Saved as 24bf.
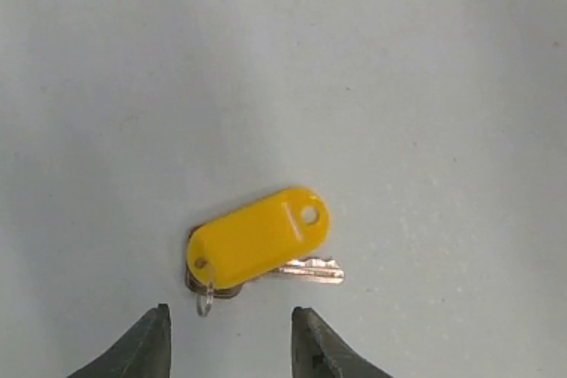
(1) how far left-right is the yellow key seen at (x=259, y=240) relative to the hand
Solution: 0.4 inches right
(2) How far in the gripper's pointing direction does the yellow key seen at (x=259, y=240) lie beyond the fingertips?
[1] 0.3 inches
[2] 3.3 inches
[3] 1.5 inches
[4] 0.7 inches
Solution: 3
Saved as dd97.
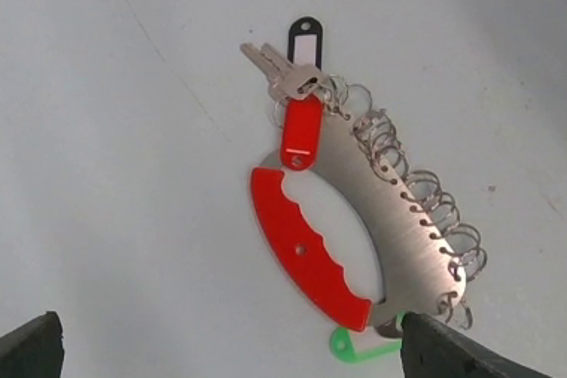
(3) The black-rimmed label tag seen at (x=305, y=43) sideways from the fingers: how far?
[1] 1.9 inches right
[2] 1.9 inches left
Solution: 1
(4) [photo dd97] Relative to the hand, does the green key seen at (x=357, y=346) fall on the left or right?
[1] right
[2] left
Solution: 1
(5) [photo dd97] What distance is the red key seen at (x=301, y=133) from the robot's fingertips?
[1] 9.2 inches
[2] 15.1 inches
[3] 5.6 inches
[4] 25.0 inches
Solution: 1
